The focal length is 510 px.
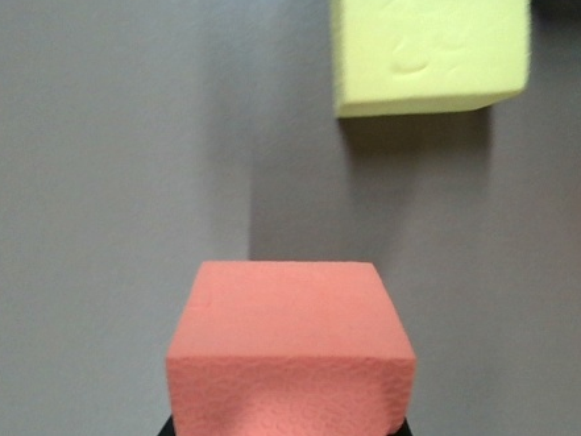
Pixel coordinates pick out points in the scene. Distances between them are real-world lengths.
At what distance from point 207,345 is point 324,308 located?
3.5 centimetres

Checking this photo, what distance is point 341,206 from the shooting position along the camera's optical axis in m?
0.234

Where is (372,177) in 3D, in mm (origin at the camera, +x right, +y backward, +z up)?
(37, -232, 18)

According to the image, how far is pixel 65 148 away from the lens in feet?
0.785

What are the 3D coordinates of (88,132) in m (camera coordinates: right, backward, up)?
(-0.090, -0.238, 0.038)

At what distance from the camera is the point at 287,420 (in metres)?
0.122

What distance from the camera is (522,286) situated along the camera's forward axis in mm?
234

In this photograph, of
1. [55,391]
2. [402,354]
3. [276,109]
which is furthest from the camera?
[55,391]

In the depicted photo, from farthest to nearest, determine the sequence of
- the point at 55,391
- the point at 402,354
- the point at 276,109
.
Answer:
the point at 55,391, the point at 276,109, the point at 402,354

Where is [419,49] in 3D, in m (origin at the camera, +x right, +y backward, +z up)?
(0.043, -0.170, 0.056)

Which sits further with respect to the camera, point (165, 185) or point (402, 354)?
point (165, 185)

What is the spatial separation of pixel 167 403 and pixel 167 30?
174mm

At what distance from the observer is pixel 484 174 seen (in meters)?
0.229

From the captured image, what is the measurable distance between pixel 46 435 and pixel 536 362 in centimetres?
24.5

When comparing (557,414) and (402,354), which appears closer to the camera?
(402,354)

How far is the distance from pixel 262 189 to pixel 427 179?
0.075 m

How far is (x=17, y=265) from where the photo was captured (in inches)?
9.71

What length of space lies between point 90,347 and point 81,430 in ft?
0.145

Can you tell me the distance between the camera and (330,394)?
0.120 m

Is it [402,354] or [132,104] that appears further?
[132,104]

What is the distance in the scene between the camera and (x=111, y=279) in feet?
0.803

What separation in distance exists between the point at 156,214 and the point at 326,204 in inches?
3.09

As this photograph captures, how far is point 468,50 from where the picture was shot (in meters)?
0.169
